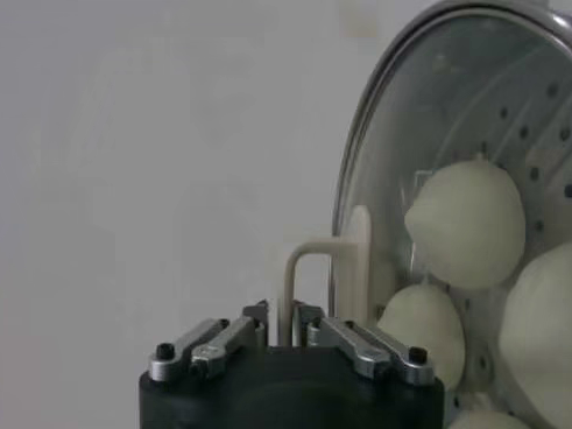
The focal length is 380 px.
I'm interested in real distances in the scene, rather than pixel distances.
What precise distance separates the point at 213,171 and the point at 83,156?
0.538 ft

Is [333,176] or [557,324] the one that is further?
[333,176]

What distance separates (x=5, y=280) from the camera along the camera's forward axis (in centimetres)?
45.2

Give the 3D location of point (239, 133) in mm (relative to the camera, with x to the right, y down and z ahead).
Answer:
(-60, -103, 488)

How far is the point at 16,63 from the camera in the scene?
1.499ft

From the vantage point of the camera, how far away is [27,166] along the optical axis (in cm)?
45.7

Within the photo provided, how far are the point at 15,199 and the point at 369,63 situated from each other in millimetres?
481

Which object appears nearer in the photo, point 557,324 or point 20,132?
point 557,324

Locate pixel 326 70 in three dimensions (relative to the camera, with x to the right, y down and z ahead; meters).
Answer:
(0.052, -0.185, 0.498)

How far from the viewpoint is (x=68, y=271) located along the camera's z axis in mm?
462

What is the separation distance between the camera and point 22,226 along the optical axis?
0.46m

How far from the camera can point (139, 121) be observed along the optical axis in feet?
1.55

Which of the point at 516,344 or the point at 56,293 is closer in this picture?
the point at 516,344

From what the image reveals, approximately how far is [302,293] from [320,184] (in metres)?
0.14

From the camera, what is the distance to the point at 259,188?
1.606 feet

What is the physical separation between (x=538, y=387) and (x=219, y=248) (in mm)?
377

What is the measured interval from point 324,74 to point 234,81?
11.6 cm

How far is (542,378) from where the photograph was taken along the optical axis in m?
0.15

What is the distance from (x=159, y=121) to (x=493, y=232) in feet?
1.31

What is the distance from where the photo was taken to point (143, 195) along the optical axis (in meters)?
0.47

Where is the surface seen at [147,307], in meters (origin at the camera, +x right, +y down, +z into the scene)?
(-0.175, 0.116, 0.471)
